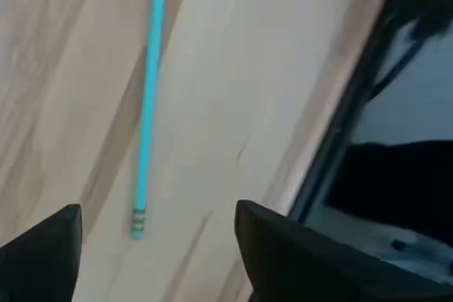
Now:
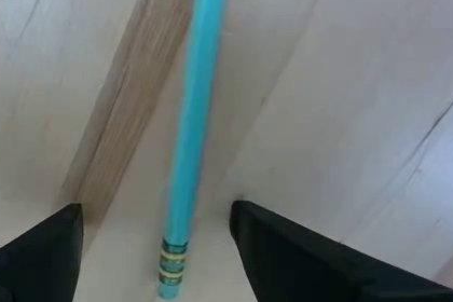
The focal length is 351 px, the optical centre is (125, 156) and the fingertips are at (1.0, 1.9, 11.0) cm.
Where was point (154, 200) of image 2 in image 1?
[128, 188]
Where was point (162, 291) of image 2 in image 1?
[133, 236]
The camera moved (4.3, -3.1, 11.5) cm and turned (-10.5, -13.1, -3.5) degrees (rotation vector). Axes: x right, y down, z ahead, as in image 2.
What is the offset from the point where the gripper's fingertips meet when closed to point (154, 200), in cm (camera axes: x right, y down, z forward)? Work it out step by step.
In image 1: (128, 188)
Lens distortion: small
With the camera's turn undone = (128, 188) rotated by (10.5, 13.1, 3.5) degrees = (210, 126)
Parallax in y = 126 − 200 = -74 px
Pixels from centre = 126 − 156 = -30 px
Depth = (focal length × move down − pixels from centre × move ahead) ÷ parallax = (351 × (-3.1) − (-30) × 11.5) ÷ (-74) = (-1088.1 − (-345)) ÷ (-74) = -743.1 ÷ (-74) = 10.0 cm
Right of the camera = (x − centre x) × depth ÷ focal length = (154 − 125) × 10.0 ÷ 351 = 0.8 cm
Down from the camera = (y − centre y) × depth ÷ focal length = (200 − 156) × 10.0 ÷ 351 = 1.3 cm
From the fingertips = (right, down, depth) − fingertips = (0.8, 1.3, 10.0) − (1.0, 1.9, 11.0) = (-0.2, -0.6, -1.0) cm
Would the fingertips close on that exact spot? yes
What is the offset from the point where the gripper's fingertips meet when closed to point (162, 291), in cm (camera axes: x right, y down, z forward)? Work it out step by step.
In image 1: (133, 236)
Lens distortion: small
With the camera's turn undone = (133, 236) rotated by (10.5, 13.1, 3.5) degrees = (211, 174)
Parallax in y = 174 − 291 = -117 px
Pixels from centre = 174 − 156 = 18 px
Depth = (focal length × move down − pixels from centre × move ahead) ÷ parallax = (351 × (-3.1) − 18 × 11.5) ÷ (-117) = (-1088.1 − 207) ÷ (-117) = -1295.1 ÷ (-117) = 11.1 cm
Right of the camera = (x − centre x) × depth ÷ focal length = (162 − 125) × 11.1 ÷ 351 = 1.2 cm
Down from the camera = (y − centre y) × depth ÷ focal length = (291 − 156) × 11.1 ÷ 351 = 4.3 cm
From the fingertips = (right, down, depth) − fingertips = (1.2, 4.3, 11.1) − (1.0, 1.9, 11.0) = (0.2, 2.4, 0.1) cm
Would the fingertips close on that exact spot? no
